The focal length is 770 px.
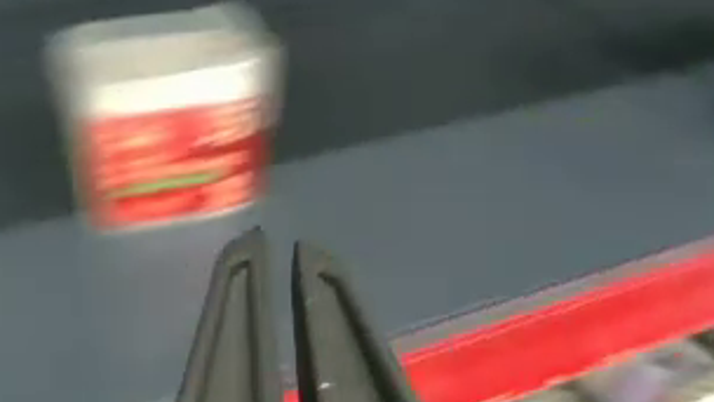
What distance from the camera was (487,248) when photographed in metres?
0.389

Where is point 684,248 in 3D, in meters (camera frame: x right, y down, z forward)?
(0.151, 0.024, 0.396)

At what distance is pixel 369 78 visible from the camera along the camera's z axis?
54.3 cm

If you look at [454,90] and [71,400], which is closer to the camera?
[71,400]

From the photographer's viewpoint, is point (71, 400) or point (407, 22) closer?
point (71, 400)

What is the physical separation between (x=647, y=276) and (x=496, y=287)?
0.247 feet

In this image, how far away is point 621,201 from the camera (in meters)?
0.429

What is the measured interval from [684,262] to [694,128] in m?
0.128

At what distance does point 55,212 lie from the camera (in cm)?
39.2

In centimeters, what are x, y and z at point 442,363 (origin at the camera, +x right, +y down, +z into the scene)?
(3.7, 7.2, 34.8)

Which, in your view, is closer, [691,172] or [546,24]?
[691,172]

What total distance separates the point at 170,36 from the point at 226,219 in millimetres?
93

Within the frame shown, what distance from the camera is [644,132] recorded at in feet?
1.608

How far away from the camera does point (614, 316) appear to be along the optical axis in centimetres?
38.3

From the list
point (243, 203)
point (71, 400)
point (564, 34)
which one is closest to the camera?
point (71, 400)

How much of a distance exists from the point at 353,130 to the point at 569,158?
0.121 m

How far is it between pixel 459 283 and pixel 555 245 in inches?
2.20

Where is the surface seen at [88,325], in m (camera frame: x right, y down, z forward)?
(-0.119, 0.055, 0.329)

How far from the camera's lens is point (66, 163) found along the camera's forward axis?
43.0cm

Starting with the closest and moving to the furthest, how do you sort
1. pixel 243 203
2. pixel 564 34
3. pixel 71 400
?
1. pixel 71 400
2. pixel 243 203
3. pixel 564 34

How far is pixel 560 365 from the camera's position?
380mm

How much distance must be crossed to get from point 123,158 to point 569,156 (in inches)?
9.81

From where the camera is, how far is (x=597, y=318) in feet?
1.243
